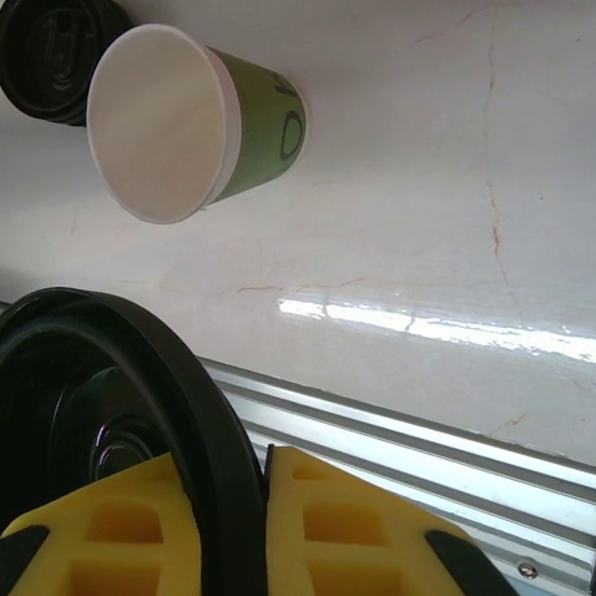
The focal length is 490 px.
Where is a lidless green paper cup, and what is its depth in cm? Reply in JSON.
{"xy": [193, 125], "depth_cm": 30.4}
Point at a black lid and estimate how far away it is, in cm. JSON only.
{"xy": [49, 40], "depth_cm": 33.6}
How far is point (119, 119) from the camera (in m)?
0.256
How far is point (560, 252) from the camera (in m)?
0.241
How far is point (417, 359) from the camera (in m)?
0.300
